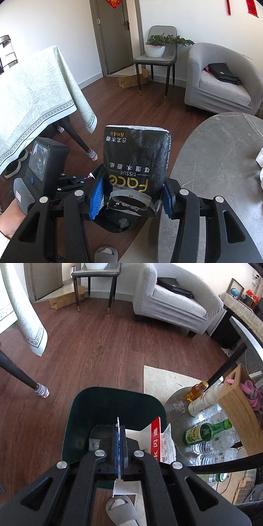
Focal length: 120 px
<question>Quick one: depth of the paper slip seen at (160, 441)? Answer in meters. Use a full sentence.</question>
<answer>The distance from the camera to the paper slip seen at (160, 441) is 0.102 meters.</answer>
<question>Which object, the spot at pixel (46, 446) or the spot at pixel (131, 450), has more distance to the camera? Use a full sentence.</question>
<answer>Seen from the camera, of the spot at pixel (46, 446) and the spot at pixel (131, 450) the further one is the spot at pixel (46, 446).</answer>
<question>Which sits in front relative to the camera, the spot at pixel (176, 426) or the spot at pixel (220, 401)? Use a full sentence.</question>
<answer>Of the spot at pixel (176, 426) and the spot at pixel (220, 401), the camera is closer to the spot at pixel (220, 401).</answer>
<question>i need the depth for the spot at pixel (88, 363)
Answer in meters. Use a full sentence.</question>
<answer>Seen from the camera, the spot at pixel (88, 363) lies at a depth of 0.657 meters.</answer>
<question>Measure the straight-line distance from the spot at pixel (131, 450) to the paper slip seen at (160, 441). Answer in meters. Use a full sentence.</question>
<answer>The estimated distance from the paper slip seen at (160, 441) to the spot at pixel (131, 450) is 0.029 meters.</answer>
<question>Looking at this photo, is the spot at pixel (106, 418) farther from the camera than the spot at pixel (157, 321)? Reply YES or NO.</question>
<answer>NO.</answer>
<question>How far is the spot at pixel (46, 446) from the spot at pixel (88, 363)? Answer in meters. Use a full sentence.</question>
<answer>Going straight from the spot at pixel (46, 446) to the spot at pixel (88, 363) covers 0.490 meters.</answer>
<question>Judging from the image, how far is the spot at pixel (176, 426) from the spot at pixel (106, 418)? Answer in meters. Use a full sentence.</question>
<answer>Between the spot at pixel (176, 426) and the spot at pixel (106, 418), the distance is 0.273 meters.</answer>
